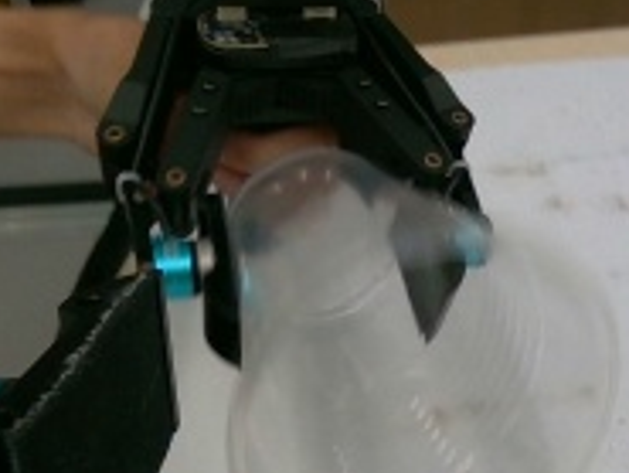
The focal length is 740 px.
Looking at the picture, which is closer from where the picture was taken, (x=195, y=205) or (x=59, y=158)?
(x=195, y=205)

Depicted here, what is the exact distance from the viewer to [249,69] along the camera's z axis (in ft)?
0.748

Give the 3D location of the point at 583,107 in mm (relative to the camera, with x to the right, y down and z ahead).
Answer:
(192, -92, 517)

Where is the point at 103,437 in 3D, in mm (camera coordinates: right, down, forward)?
(-22, 21, 79)

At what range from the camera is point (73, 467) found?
72mm

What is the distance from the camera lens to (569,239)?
1.326 feet

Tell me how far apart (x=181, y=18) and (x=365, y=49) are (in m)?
0.058

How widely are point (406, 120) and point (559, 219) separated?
0.228 m

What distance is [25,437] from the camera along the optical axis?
0.213ft

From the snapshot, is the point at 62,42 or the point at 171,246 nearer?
the point at 171,246

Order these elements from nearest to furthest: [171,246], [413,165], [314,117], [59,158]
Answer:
1. [171,246]
2. [413,165]
3. [314,117]
4. [59,158]

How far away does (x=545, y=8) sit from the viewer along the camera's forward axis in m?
1.779

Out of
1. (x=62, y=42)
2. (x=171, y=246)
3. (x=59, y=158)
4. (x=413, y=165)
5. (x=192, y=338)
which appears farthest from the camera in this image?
(x=59, y=158)

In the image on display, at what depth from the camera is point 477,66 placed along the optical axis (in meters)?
0.589

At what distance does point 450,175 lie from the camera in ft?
0.703

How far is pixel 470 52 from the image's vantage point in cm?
61.9

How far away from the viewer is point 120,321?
0.287 ft

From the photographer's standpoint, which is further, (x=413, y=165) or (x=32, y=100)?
(x=32, y=100)

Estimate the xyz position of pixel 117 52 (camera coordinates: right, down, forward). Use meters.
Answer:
(-0.073, -0.069, 0.288)

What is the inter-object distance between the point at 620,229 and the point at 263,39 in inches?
10.47

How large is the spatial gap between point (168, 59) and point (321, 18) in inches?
2.04

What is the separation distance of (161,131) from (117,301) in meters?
0.134

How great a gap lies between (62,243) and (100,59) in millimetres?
1243
